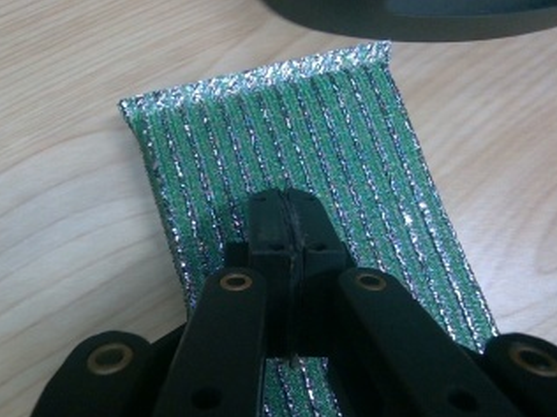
[INFO] the point at (337, 134) camera depth (centimeters): 13.8
[INFO] the point at (198, 76) depth estimate (centimeters): 13.8
[INFO] the point at (126, 240) to the point at (372, 21) straight line (centimeters): 11.8
[INFO] lens-to-point at (126, 240) distance (centimeters): 12.0
[INFO] depth to the point at (497, 250) (centimeters): 13.8
[INFO] camera depth of the point at (207, 248) (centimeters): 11.1
